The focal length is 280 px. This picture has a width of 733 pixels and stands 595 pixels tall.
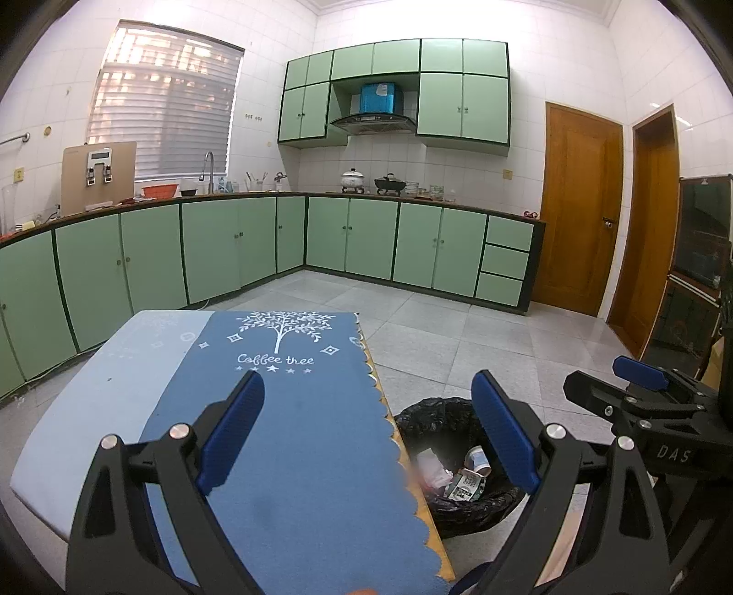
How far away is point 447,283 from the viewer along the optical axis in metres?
2.307

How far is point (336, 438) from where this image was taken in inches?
12.06

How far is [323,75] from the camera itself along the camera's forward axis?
2209 millimetres

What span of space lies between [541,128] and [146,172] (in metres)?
3.464

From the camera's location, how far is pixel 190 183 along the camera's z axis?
1508 millimetres

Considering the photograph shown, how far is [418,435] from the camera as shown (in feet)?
2.035

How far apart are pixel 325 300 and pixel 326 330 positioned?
1565 millimetres

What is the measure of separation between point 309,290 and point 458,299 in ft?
4.115

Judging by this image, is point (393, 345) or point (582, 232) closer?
point (393, 345)

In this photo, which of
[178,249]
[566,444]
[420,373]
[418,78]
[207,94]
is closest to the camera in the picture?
[566,444]

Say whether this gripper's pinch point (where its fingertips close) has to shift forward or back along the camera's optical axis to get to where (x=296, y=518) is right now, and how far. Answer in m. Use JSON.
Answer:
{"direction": "forward", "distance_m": 0.070}

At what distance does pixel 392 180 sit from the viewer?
2408 mm

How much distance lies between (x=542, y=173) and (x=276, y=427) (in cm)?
287.4

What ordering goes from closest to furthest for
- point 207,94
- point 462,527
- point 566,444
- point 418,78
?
point 566,444 < point 462,527 < point 207,94 < point 418,78

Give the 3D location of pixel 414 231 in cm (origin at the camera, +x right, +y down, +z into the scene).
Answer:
(37.5, -57.9, 228.7)

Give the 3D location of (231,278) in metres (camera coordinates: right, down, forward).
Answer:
(-1.052, -0.169, 1.964)

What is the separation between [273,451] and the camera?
0.275 m

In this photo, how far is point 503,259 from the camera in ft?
6.709

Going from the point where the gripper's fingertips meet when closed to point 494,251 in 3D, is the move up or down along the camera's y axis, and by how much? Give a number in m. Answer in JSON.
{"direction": "up", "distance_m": 0.425}

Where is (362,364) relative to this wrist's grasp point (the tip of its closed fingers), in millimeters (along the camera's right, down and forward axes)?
(-11, 73, 341)

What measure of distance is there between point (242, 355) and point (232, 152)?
2547 mm

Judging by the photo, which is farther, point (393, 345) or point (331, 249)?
point (331, 249)

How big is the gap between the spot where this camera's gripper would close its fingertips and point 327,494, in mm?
195

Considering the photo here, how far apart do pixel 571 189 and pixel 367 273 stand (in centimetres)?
220.0

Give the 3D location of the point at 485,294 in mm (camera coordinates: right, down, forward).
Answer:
(960, -48, 2193)

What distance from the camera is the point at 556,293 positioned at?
240.2 cm
